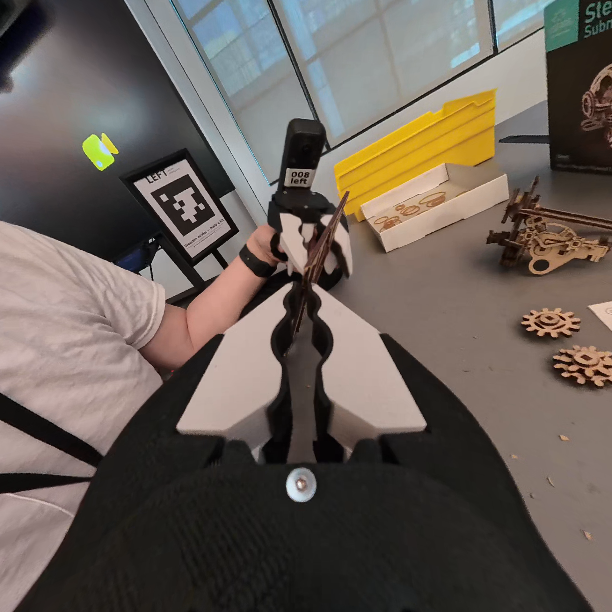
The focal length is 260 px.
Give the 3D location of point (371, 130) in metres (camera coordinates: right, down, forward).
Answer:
(0.632, -1.693, 2.478)

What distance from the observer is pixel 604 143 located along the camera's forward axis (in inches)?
10.59

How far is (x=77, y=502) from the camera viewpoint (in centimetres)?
22.8

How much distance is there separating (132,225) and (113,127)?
1.563 ft

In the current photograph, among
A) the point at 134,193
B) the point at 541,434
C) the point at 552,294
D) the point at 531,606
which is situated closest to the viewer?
the point at 531,606

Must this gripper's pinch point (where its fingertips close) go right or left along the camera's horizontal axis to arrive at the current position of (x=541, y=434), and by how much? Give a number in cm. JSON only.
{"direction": "right", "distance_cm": 13.0}

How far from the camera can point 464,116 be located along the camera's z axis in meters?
0.432

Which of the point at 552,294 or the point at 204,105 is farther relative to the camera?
the point at 204,105

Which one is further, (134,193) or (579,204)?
(134,193)

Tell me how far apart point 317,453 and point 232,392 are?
149 mm

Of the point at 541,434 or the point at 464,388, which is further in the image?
the point at 464,388

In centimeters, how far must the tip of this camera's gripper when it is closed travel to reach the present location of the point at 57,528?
28.9

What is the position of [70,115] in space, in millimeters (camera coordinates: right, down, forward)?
(-1126, -908, 1227)

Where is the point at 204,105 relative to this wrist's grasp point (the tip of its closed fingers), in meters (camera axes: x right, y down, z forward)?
(-0.957, -1.869, 2.263)

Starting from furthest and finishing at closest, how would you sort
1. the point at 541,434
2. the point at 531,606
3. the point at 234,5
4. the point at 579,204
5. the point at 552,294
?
the point at 234,5
the point at 579,204
the point at 552,294
the point at 541,434
the point at 531,606

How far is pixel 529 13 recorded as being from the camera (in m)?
2.055

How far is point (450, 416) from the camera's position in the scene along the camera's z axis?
0.067m

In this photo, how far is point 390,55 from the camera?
7.326 feet

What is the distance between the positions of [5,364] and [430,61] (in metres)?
3.267

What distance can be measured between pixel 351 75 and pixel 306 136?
9.201 feet

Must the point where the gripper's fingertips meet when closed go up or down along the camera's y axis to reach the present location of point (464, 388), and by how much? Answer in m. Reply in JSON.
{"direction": "down", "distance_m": 0.070}

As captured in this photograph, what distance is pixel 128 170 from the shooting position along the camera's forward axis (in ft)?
4.426

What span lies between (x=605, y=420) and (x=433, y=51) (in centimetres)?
320.0

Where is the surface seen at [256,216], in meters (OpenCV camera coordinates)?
(-0.551, -0.993, 2.853)

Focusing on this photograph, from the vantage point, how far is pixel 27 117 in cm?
122.5

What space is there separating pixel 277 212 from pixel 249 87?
2.863m

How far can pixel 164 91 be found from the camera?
46.56 inches
